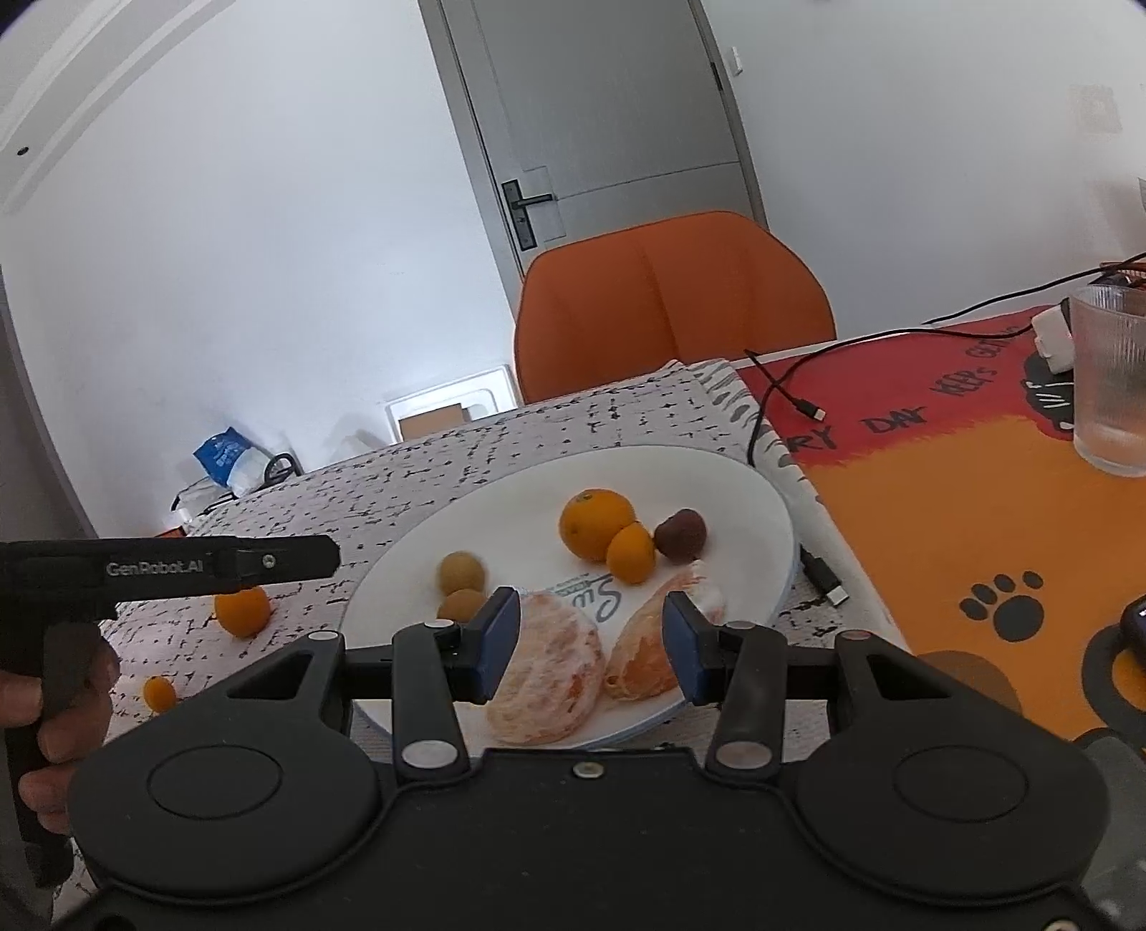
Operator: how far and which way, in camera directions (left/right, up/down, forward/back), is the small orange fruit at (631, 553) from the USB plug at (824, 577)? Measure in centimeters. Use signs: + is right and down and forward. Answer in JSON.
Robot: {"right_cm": -8.1, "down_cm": -0.8, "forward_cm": 3.1}
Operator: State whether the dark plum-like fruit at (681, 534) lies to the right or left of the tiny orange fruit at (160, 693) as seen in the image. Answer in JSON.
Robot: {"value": "right"}
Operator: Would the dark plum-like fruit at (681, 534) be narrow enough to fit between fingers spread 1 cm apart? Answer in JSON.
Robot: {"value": false}
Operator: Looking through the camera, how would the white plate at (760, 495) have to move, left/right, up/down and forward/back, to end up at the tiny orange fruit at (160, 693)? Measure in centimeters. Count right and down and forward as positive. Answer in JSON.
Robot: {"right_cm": -34.5, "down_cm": 12.9, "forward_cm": 0.5}
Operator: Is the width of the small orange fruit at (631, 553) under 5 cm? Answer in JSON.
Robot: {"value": true}
